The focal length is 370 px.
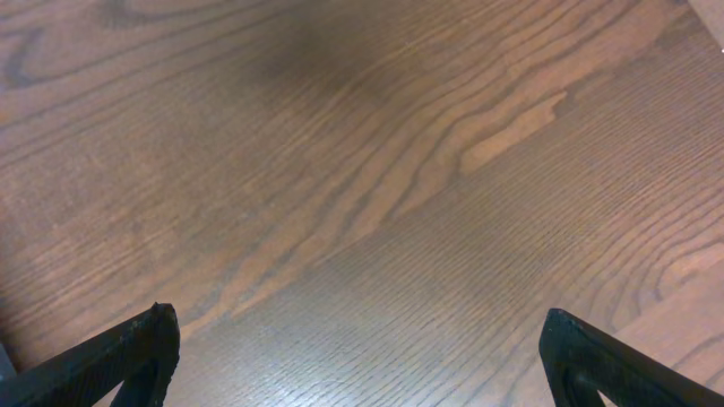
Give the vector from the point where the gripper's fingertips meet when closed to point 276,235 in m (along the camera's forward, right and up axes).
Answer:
(0.204, -0.066, 0.007)

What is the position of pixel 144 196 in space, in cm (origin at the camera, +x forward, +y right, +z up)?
(29.5, -17.3, 0.5)

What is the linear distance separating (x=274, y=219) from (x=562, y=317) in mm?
243

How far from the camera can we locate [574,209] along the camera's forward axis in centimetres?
31.7

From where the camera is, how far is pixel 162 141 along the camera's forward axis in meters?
0.300

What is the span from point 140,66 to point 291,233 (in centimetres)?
18.9

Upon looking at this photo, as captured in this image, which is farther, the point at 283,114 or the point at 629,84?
the point at 629,84

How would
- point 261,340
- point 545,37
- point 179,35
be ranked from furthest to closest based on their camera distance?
point 545,37 → point 179,35 → point 261,340

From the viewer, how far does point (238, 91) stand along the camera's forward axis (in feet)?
1.011

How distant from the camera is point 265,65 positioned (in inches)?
12.28

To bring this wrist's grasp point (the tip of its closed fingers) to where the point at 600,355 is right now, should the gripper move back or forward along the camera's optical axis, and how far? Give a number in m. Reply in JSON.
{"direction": "back", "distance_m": 0.023}

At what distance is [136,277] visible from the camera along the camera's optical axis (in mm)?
288

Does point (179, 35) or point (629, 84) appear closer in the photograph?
point (179, 35)

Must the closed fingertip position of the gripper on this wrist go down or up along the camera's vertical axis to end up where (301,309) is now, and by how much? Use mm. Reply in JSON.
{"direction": "down", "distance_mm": 51}

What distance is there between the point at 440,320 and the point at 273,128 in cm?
21.1

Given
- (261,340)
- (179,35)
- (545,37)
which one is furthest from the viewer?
(545,37)

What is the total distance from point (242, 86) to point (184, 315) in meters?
0.193

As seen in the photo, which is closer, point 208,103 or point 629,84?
point 208,103

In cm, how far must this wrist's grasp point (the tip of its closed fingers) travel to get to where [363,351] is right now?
21.6

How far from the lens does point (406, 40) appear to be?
1.058ft

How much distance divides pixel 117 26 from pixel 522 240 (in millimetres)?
388

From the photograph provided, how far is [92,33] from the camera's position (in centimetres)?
30.5

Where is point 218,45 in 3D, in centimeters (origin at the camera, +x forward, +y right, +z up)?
(31.1, -11.9, 13.3)

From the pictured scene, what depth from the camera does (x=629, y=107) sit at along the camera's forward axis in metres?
0.330

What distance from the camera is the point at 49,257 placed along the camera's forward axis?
0.285 metres

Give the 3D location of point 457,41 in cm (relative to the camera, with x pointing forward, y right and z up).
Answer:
(32.6, 8.8, 14.3)

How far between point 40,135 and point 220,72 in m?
0.152
